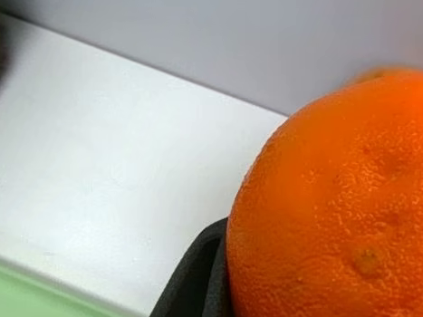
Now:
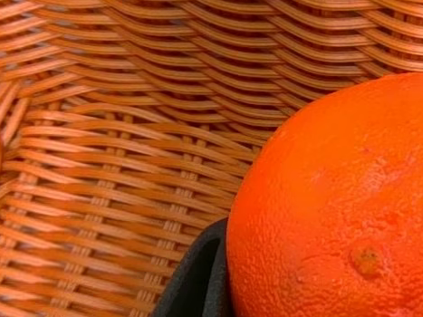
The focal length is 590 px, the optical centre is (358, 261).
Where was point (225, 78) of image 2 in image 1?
out of view
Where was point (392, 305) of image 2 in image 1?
moved
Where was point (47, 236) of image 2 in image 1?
hidden
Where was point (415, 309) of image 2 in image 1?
moved
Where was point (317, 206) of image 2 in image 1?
moved
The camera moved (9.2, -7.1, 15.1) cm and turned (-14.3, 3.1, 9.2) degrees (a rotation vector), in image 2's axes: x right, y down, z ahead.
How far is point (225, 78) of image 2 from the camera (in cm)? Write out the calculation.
Same point in image 1: out of view, so can't triangulate
Depth by eye ≈ 17.6 cm
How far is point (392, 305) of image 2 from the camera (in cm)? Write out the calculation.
Same point in image 1: it moved, so can't triangulate
Depth by eye ≈ 8.4 cm
